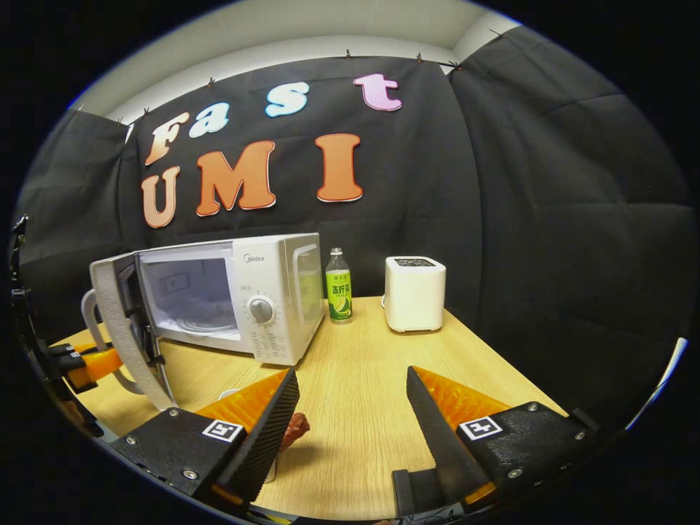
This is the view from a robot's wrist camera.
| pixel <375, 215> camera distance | 75.5 cm |
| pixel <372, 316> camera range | 59.4 cm |
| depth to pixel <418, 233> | 76.0 cm |
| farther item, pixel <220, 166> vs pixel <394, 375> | pixel <220, 166> |
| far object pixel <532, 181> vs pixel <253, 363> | pixel <532, 181> |
